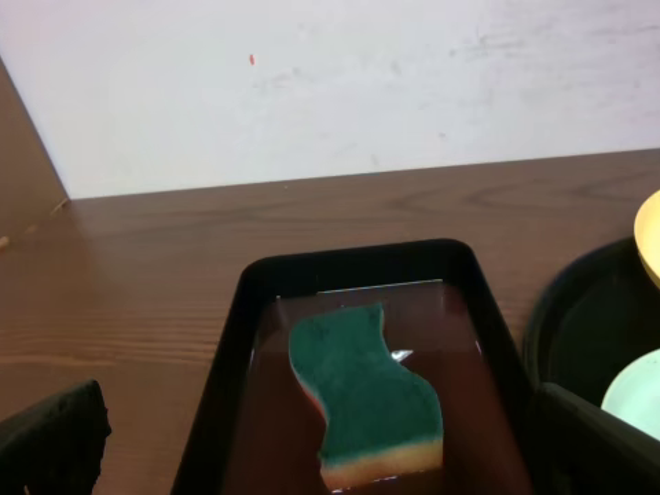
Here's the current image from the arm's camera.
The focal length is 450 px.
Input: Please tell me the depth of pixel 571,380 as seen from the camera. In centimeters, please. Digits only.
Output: 28.3
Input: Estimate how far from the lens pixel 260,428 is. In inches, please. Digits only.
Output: 11.4
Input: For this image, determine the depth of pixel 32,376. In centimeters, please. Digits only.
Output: 36.4
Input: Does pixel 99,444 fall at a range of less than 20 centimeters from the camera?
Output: yes
